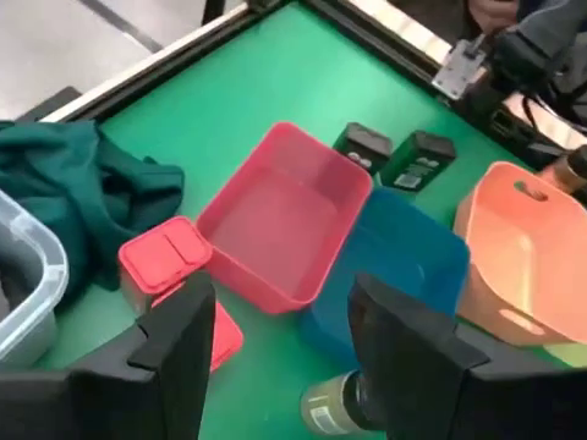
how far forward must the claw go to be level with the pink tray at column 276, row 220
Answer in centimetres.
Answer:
About 33.4 cm along the axis.
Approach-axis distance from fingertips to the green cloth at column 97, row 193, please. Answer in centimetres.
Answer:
Approx. 21.1 cm.
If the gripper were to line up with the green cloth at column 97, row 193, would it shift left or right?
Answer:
I'm going with left.
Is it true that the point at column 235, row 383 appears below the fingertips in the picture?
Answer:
Yes.
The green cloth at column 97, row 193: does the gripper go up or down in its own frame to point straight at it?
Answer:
It's down.
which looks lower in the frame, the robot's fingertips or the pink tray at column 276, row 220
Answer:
The robot's fingertips are lower in the frame.
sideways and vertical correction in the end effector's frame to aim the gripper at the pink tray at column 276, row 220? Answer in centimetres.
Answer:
Shift 2.7 cm to the right and 9.7 cm down.
